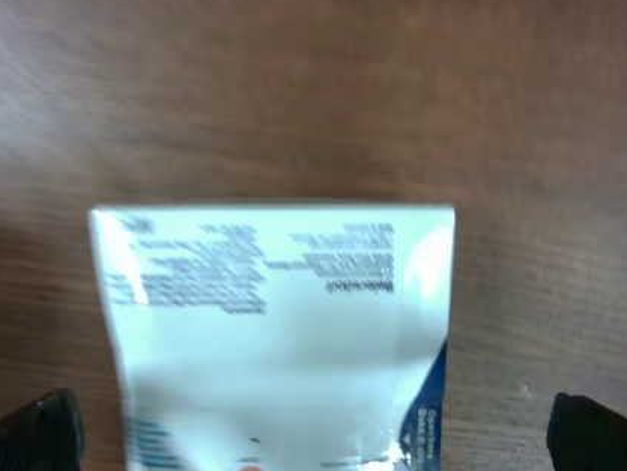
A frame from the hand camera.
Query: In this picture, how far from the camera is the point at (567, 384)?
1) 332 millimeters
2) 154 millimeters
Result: 2
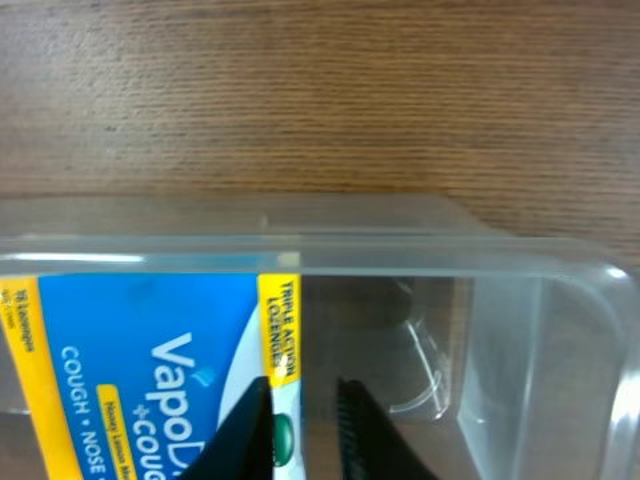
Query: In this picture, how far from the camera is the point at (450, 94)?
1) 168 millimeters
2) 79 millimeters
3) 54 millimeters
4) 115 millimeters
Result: 1
